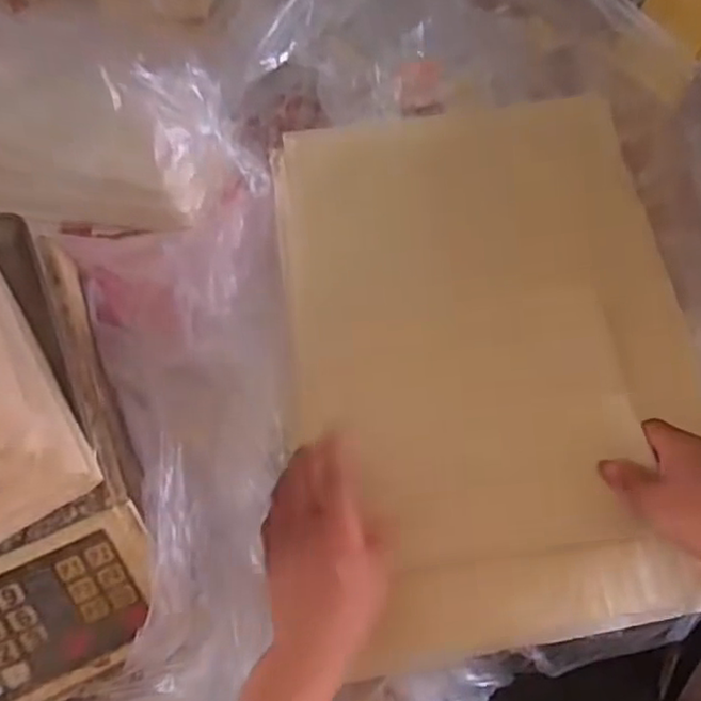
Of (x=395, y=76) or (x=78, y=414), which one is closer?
(x=78, y=414)

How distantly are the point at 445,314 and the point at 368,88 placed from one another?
235mm

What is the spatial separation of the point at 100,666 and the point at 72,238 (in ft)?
1.192

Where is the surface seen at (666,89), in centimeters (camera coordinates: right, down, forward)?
(30.9, -25.6, 61.1)

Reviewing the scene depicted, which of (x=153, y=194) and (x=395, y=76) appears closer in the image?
(x=153, y=194)

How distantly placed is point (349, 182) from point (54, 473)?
1.275 feet

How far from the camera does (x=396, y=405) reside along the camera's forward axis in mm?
675

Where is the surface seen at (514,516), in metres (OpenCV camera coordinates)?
(0.166, 0.166, 0.641)

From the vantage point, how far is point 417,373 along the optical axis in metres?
0.680

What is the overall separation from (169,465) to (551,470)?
1.200 ft

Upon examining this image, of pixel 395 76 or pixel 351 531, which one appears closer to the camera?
pixel 351 531

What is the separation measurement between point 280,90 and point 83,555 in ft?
1.623

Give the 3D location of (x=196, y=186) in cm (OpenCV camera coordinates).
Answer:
(-12.9, -14.5, 62.7)

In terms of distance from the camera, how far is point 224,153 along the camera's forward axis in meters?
0.636

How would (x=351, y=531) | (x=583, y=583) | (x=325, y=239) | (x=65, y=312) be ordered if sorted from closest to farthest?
1. (x=351, y=531)
2. (x=65, y=312)
3. (x=583, y=583)
4. (x=325, y=239)

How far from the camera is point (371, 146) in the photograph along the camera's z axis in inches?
26.35

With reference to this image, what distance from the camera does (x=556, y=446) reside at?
64.4 centimetres

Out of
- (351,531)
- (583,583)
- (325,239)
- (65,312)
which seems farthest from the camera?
(325,239)

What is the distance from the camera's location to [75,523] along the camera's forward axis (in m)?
0.449

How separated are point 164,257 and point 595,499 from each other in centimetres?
45.4

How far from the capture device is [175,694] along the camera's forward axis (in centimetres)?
43.3

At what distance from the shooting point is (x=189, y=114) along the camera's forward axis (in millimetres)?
603

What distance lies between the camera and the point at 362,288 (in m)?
0.676
